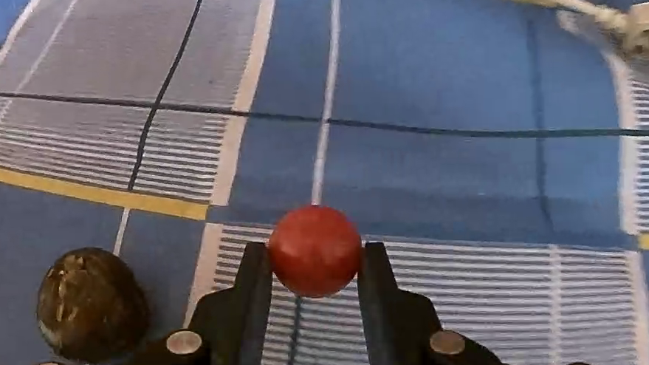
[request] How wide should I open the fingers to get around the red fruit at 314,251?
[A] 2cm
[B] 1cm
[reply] A
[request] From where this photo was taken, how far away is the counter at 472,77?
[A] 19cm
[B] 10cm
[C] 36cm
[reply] A
